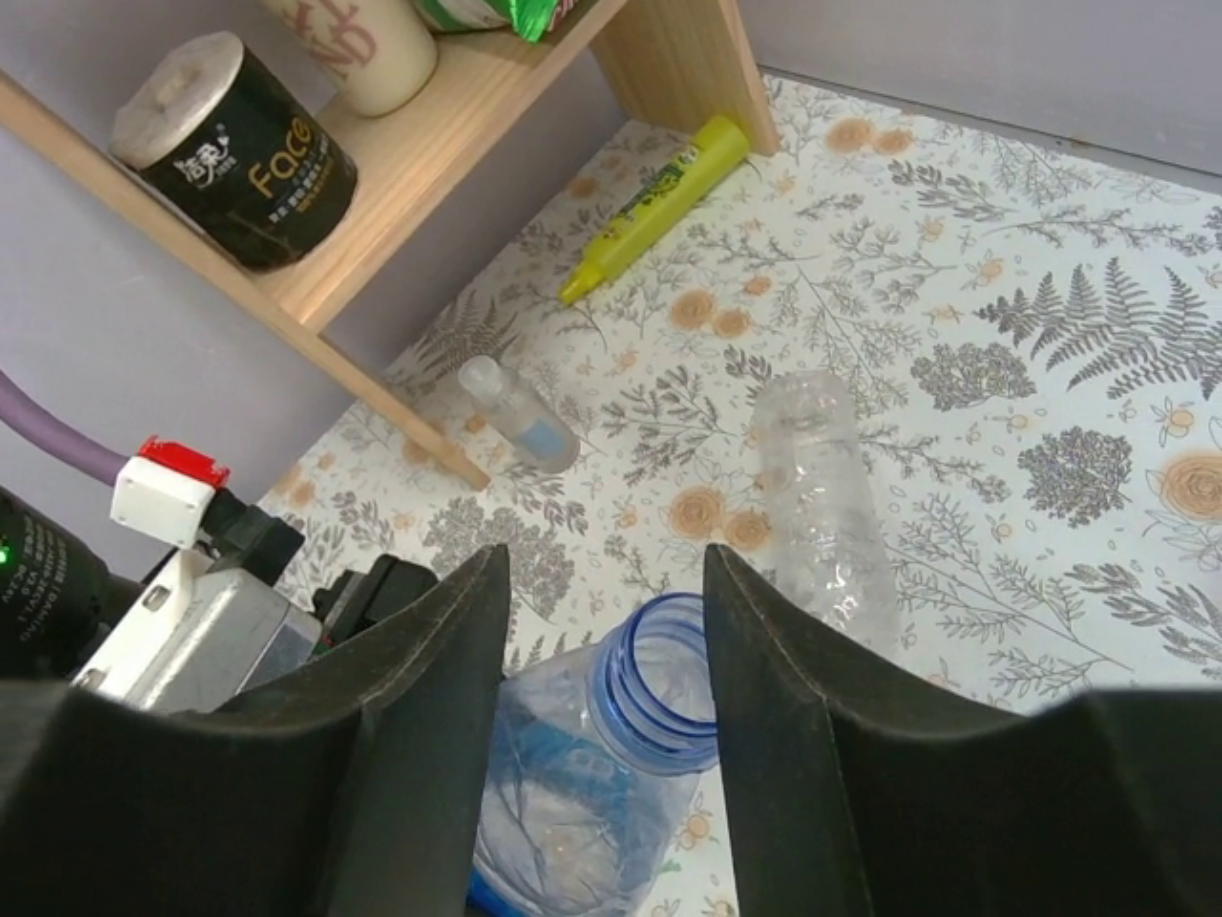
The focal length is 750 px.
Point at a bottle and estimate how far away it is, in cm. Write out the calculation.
Position in the image: (516, 409)
Opposite edges: (499, 431), (537, 395)
Size in pixels = √((537 − 499)² + (431 − 395)²) = 52 px
Real size ≈ 3.7 cm
Depth = focal length × real size / size in pixels = 750 × 3.7 / 52 = 53.4 cm
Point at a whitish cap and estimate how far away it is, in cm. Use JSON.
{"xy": [197, 71], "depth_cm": 42.2}
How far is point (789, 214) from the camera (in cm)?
61.3
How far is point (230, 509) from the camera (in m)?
0.168
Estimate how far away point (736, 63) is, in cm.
58.5
